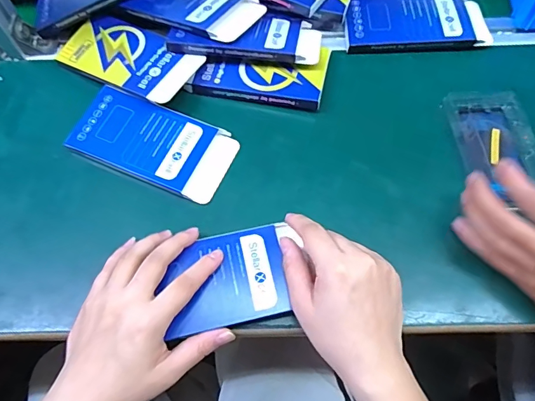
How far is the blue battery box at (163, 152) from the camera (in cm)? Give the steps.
Opposite edges: (83, 114), (226, 173)
Actual span ≈ 15.2 cm
Span in pixels = √((226 − 83)² + (173 − 114)²) = 155 px
Focal length ≈ 430 px
Distance from the camera = focal length × actual span ÷ span in pixels = 430 × 15.2 ÷ 155 = 42.2 cm
